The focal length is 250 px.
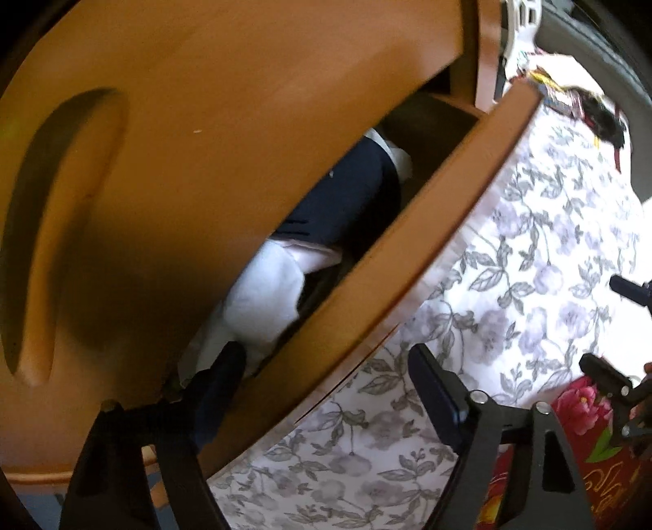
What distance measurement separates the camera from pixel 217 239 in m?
0.073

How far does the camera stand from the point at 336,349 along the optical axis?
8.3cm

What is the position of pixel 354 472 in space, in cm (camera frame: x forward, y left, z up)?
(30.0, -4.5, -29.9)

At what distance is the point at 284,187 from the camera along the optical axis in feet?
0.257

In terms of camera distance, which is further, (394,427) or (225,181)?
(394,427)

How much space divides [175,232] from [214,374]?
0.174 feet

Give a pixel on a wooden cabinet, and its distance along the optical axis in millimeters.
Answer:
(204,122), 46 millimeters

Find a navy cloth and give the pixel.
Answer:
[346,196]

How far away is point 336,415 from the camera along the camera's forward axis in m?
0.326

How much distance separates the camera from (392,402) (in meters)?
0.304

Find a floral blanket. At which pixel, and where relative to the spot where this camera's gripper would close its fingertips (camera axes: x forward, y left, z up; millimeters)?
(530, 265), offset (137, -294, 54)

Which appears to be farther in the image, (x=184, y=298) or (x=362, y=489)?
(x=362, y=489)

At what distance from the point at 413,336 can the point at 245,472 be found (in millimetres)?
404

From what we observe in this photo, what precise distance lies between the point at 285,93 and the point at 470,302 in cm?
32.6

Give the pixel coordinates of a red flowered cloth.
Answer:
(587, 416)

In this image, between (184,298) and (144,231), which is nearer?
(144,231)

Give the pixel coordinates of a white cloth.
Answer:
(265,294)

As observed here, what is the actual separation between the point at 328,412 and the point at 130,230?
13.97 inches

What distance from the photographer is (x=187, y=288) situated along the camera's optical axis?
0.251ft

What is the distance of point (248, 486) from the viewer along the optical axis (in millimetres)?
348

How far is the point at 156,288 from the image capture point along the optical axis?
0.066 metres

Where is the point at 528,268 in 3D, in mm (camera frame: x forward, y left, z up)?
(268, -289, 15)
